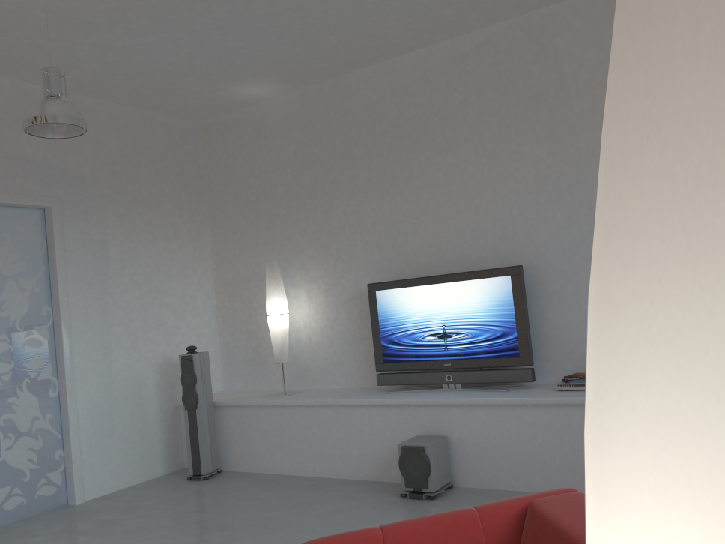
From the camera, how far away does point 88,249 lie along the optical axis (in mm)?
5805

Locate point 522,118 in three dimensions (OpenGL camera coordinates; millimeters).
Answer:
(1243, 1191, -5174)

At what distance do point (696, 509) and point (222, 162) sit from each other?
6946mm

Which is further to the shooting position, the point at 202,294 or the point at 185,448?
the point at 202,294

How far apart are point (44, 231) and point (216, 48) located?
2.11m

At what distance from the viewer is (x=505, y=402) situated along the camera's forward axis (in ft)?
15.1

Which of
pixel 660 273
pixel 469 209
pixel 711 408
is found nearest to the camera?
pixel 711 408

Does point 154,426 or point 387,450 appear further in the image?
point 154,426

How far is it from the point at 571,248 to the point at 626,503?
4.87 metres

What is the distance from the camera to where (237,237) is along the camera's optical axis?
22.4 ft

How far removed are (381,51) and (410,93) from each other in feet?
1.39

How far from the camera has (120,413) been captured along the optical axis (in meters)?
5.89

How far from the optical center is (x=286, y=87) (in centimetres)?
626

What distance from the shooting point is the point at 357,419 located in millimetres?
5322

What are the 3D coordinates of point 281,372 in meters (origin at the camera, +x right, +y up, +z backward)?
(-0.79, -0.99, -6.52)

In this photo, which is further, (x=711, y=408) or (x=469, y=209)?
(x=469, y=209)

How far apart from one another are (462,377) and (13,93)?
4278 millimetres

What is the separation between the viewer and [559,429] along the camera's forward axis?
444cm

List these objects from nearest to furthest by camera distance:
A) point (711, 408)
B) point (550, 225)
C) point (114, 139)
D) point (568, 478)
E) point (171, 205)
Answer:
point (711, 408) < point (568, 478) < point (550, 225) < point (114, 139) < point (171, 205)

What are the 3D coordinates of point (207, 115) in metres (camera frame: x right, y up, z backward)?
(-1.59, 1.62, -6.85)

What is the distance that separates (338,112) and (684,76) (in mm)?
6011

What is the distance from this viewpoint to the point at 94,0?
4264 mm

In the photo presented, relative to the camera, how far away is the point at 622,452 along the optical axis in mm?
330
